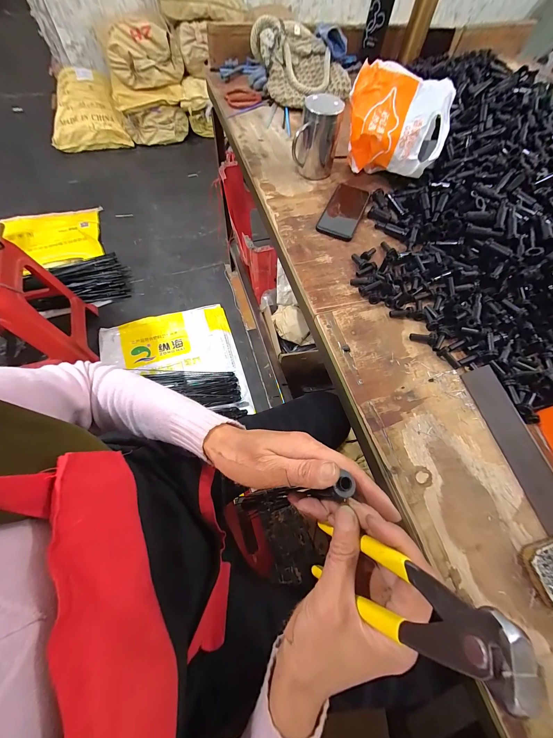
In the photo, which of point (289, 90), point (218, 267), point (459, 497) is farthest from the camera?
point (218, 267)

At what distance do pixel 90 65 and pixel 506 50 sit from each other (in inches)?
88.94

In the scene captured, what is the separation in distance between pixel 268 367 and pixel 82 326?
807mm

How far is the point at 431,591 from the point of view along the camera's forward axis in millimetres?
146

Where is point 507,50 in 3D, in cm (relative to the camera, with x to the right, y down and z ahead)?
(77.7, -107.0, 92.1)

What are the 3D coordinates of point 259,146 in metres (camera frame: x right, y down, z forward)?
(-0.040, -0.529, 0.651)

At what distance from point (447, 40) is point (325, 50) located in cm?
48.1

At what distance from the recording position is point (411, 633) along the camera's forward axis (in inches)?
5.68

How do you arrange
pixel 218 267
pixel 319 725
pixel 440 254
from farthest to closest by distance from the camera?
pixel 218 267 → pixel 440 254 → pixel 319 725

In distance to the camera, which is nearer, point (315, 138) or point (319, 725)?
point (319, 725)

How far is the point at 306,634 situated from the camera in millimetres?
180

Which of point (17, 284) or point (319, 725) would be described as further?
point (17, 284)

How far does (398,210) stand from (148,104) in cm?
191.0

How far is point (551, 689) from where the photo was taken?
271mm

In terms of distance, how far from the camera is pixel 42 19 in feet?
5.072

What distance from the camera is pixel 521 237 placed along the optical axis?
1.598 ft

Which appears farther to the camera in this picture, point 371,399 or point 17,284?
point 17,284

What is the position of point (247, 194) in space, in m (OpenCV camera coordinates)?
(-0.112, -0.678, 1.068)

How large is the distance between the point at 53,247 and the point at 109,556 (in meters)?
1.747

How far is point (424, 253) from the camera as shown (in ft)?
1.674

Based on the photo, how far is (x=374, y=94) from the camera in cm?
51.4

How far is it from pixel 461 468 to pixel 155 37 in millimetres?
2261

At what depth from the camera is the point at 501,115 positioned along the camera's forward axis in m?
0.642
